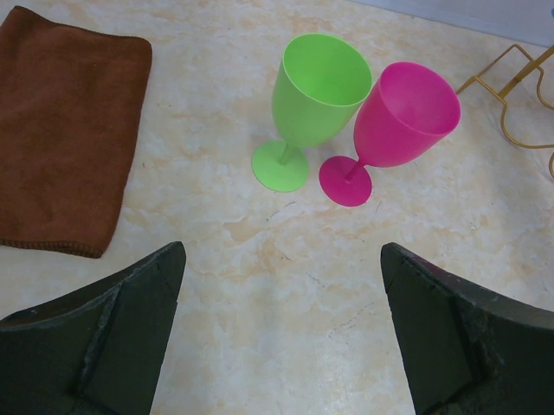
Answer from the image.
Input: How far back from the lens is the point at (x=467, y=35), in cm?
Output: About 66.8 cm from the camera.
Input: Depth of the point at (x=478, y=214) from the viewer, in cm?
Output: Roughly 48.3 cm.
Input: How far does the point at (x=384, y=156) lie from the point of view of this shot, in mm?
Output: Looks like 330 mm.
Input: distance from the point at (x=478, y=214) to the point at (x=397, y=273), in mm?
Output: Approximately 429 mm.
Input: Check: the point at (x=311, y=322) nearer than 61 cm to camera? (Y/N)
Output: Y
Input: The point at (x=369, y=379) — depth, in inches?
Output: Approximately 13.9 in.
